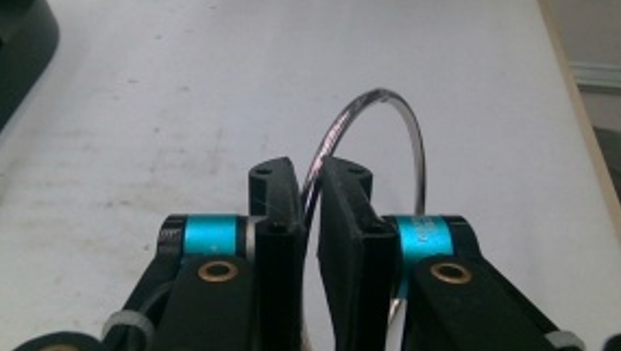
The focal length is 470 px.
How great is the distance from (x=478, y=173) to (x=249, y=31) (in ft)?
0.514

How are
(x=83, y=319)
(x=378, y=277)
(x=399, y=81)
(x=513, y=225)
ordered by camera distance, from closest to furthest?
(x=378, y=277) → (x=83, y=319) → (x=513, y=225) → (x=399, y=81)

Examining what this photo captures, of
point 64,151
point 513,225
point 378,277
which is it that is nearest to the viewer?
point 378,277

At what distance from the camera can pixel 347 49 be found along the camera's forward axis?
10.63 inches

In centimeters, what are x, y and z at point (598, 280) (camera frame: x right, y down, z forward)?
(10.3, 3.8, 17.8)

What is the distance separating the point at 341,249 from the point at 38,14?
259 millimetres

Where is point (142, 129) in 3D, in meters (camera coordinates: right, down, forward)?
(-0.085, -0.023, 0.234)

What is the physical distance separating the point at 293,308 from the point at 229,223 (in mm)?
20

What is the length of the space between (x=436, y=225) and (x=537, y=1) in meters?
0.257

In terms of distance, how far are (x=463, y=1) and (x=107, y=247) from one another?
245 mm

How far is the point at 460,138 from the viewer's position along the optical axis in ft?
0.737

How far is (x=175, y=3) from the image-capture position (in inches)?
12.17

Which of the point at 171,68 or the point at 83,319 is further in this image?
the point at 171,68

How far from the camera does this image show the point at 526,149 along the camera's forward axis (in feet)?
0.721

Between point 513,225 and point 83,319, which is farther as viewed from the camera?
point 513,225

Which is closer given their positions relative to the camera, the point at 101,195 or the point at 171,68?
the point at 101,195

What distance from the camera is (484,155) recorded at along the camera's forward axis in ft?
0.714

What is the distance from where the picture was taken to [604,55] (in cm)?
128.5

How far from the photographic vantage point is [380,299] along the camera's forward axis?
0.084m

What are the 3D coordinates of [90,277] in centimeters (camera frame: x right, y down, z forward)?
(-8.8, 4.1, 18.1)

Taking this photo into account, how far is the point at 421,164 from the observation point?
0.210 m

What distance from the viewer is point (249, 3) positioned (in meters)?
0.305

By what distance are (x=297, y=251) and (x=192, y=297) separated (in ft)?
0.079
